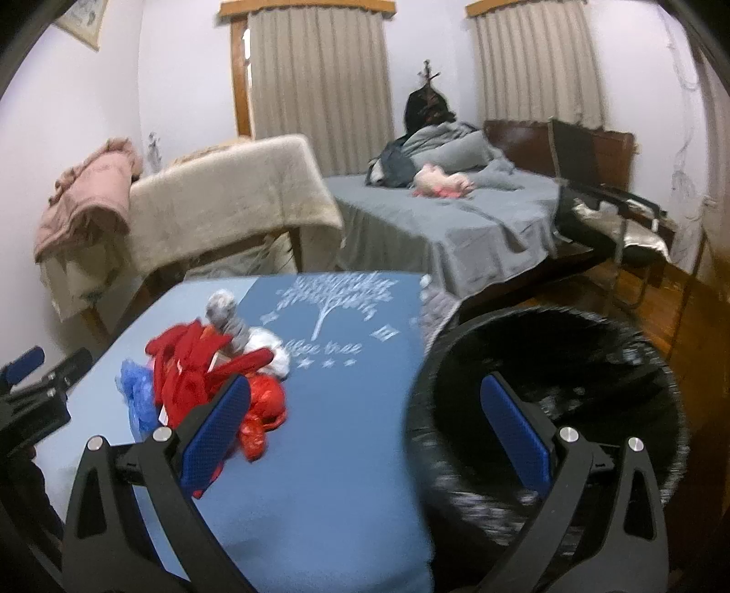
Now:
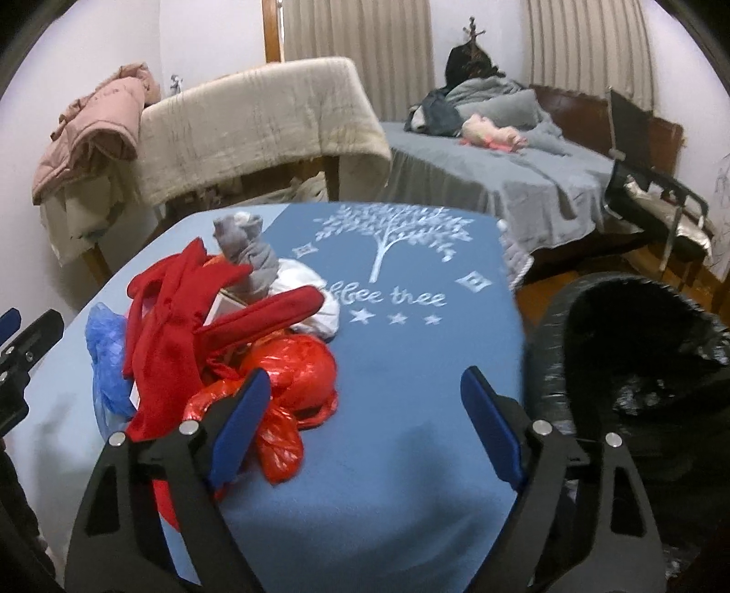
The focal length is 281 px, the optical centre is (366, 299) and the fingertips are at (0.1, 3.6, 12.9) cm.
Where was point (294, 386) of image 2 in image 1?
[259, 403]
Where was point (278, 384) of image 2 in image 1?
[251, 402]
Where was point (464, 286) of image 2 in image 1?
[376, 337]
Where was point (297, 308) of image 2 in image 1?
[260, 359]
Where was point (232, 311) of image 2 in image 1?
[224, 362]
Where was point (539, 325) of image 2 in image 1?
[426, 361]
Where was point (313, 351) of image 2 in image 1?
[270, 383]
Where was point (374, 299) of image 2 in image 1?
[314, 351]
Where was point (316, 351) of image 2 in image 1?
[272, 384]
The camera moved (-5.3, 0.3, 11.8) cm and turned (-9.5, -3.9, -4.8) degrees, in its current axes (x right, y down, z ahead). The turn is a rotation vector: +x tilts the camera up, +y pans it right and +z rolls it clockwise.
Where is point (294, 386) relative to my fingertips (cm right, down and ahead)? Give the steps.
Same point in image 1: (259, 403)
Lens distortion: too large to triangulate
Depth by eye: about 14.0 cm
Right of the camera: about -3.8 cm
Down from the camera: about 4.7 cm
From the fingertips = (right, down, depth) - fingertips = (-3.8, 4.7, 14.0) - (0.1, 3.6, 12.9) = (-3.9, 1.1, 1.1) cm
Is that point where the fingertips would close? maybe
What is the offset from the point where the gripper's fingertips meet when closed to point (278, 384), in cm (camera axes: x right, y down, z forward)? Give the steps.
Same point in image 1: (251, 402)
Lens distortion: too large to triangulate
Depth by eye: about 13.8 cm
Right of the camera: about -4.6 cm
Down from the camera: about 4.5 cm
From the fingertips = (right, down, depth) - fingertips = (-4.6, 4.5, 13.8) - (0.1, 3.6, 12.9) = (-4.7, 0.9, 0.9) cm
Is that point where the fingertips would close? maybe
